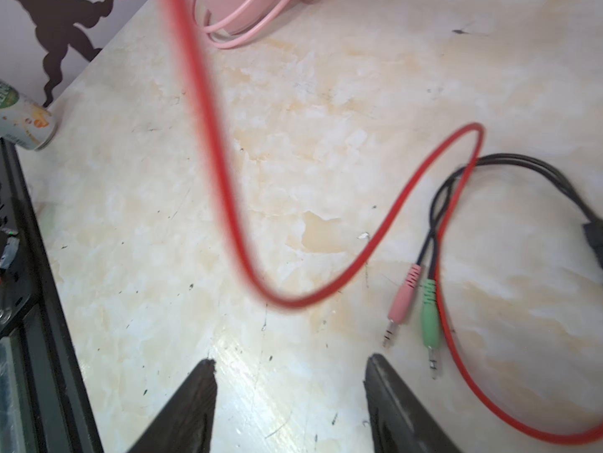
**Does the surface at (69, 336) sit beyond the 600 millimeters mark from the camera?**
no

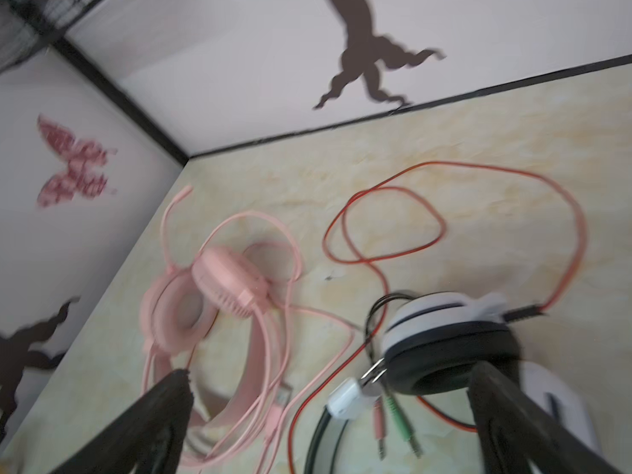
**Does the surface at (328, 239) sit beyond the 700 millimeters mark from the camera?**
no

